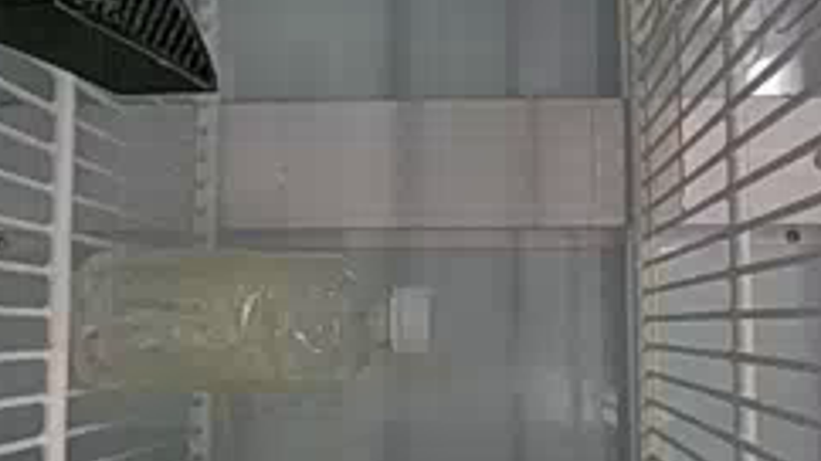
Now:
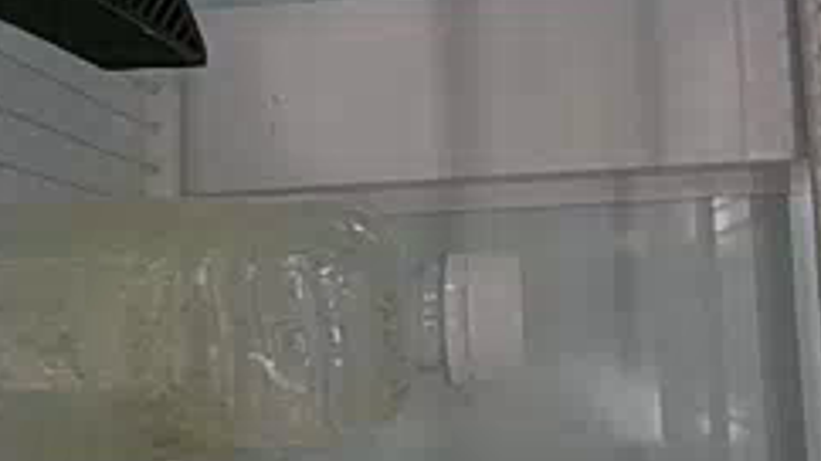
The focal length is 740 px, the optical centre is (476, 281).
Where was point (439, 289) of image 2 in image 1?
[386, 304]
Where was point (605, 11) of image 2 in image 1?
[507, 122]
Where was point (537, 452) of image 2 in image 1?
[451, 412]
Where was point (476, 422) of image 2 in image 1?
[411, 390]
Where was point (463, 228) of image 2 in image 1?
[407, 260]
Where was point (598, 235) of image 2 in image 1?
[498, 268]
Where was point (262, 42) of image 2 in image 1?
[277, 128]
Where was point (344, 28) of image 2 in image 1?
[333, 122]
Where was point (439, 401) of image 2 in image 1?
[386, 376]
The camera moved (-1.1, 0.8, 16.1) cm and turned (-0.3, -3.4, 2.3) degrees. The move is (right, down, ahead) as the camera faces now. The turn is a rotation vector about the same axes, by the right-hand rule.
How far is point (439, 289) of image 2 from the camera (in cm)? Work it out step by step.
Same point in image 1: (386, 304)
Lens distortion: small
Without the rotation = (386, 304) rotated by (0.3, 3.4, -2.3) degrees = (431, 303)
Parallax in y = 303 − 289 = 14 px
Pixels from centre = 303 − 281 = 22 px
Depth = (focal length × move down − pixels from centre × move ahead) ÷ parallax = (740 × 0.8 − 22 × 16.1) ÷ 14 = (592 − 354.2) ÷ 14 = 237.8 ÷ 14 = 17.0 cm
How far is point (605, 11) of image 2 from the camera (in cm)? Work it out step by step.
Same point in image 1: (507, 122)
Lens distortion: small
Without the rotation = (507, 122) rotated by (0.3, 3.4, -2.3) degrees = (545, 115)
Parallax in y = 115 − 11 = 104 px
Pixels from centre = 115 − 281 = -166 px
Depth = (focal length × move down − pixels from centre × move ahead) ÷ parallax = (740 × 0.8 − (-166) × 16.1) ÷ 104 = (592 − (-2672.6)) ÷ 104 = 3264.6 ÷ 104 = 31.4 cm
